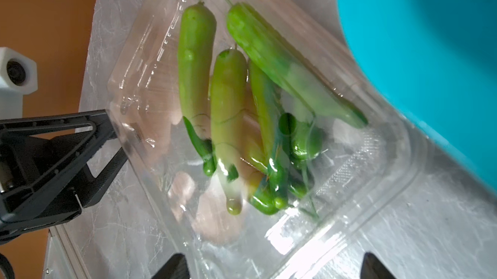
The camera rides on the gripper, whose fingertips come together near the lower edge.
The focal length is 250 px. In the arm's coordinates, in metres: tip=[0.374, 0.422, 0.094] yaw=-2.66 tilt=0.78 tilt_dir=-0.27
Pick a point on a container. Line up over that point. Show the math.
Container: at (254, 254)
Where the gripper would land: (345, 217)
Offset right in the picture: about -0.076 m
Offset up in the picture: about -0.042 m
Picture right, in the arm's axes = (cos(yaw), sin(yaw)) = (cos(-2.66), sin(-2.66)) = (-0.886, -0.463)
Picture up, in the arm's axes = (-sin(yaw), cos(yaw)) = (0.463, -0.886)
Move = offset right * picture right + offset up * picture up = -0.076 * (-0.886, -0.463) + (-0.042) * (0.463, -0.886) = (0.048, 0.072) m
Goal = tip + move = (0.374, 0.422) + (0.048, 0.072) = (0.422, 0.494) m
Distance to move = sqrt(0.048^2 + 0.072^2) = 0.087 m
Lined up before the move (within 0.02 m)? 0.087 >= 0.02, so no
